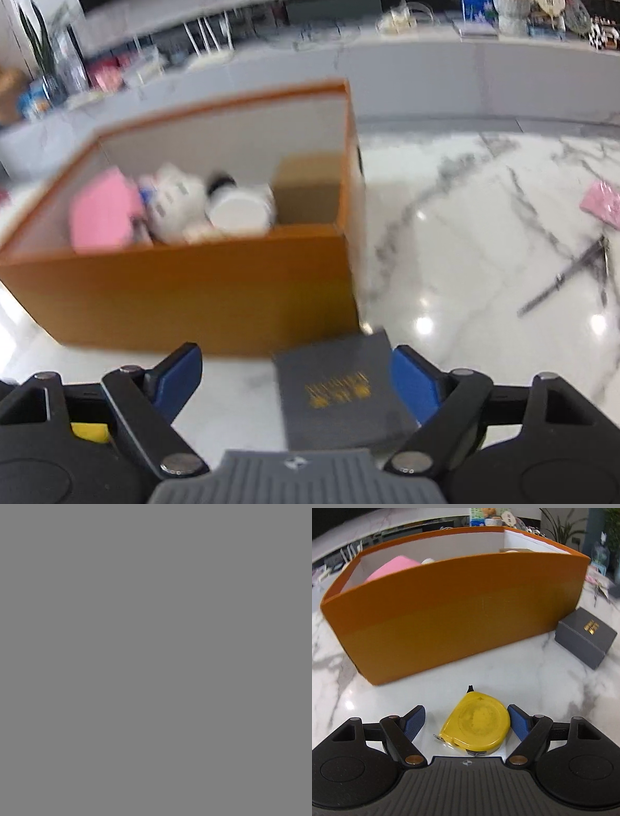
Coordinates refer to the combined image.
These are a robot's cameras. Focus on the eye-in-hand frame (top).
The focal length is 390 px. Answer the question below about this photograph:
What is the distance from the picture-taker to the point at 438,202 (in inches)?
14.66

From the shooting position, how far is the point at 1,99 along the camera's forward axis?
156.8 cm

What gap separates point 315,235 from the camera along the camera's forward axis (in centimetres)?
19.0

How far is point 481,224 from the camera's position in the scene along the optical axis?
340mm

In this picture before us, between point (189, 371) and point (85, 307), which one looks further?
point (85, 307)

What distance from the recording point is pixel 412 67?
1.26 meters

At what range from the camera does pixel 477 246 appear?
320 mm

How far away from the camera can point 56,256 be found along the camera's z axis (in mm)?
223

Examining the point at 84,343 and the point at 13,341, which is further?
the point at 13,341

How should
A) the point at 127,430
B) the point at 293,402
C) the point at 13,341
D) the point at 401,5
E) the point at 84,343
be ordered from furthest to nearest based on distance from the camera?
the point at 401,5, the point at 13,341, the point at 84,343, the point at 293,402, the point at 127,430

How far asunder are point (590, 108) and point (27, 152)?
2.85 meters

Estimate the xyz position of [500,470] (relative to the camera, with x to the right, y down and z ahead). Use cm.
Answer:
(3.2, 3.6, 5.2)

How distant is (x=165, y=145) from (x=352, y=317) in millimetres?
295

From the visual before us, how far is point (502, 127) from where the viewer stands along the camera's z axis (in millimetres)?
1257

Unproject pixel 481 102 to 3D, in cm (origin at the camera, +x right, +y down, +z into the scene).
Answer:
(64.5, -55.7, 129.0)

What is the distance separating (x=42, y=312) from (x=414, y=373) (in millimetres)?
314

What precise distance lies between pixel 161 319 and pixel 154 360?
0.199 feet
